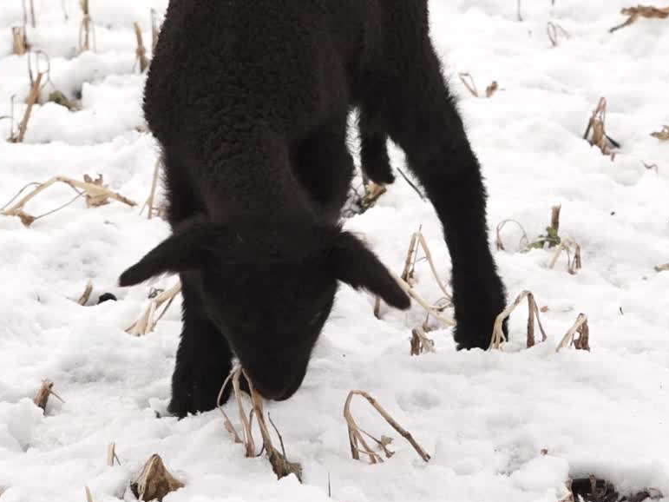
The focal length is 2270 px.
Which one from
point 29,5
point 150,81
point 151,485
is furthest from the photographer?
point 29,5

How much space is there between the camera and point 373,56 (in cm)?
953

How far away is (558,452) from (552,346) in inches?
61.7

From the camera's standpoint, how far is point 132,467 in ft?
24.8

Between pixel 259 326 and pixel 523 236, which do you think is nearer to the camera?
pixel 259 326

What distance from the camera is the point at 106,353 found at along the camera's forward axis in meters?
9.33

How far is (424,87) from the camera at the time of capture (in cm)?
999

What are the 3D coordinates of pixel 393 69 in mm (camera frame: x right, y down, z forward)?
(254, -782, 9769)

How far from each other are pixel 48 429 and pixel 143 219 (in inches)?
140

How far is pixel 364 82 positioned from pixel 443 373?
1404 mm

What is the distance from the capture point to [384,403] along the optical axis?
8445mm

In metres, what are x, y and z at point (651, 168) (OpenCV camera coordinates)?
(1.81, -0.47, 12.96)

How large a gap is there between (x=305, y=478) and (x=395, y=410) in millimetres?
852

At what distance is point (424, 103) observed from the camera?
10.0 m

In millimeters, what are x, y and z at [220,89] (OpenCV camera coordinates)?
(-396, -563, 7898)

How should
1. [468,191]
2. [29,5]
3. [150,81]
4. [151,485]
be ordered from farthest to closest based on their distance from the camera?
[29,5], [468,191], [150,81], [151,485]

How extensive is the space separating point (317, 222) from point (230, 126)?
1.78 ft

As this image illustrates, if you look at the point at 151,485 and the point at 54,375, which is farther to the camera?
the point at 54,375

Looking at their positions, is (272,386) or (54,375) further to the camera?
(54,375)

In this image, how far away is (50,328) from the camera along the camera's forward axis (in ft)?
32.2

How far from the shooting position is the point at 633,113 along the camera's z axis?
1410cm

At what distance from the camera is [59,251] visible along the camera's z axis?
10979mm

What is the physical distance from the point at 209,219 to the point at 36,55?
290 inches
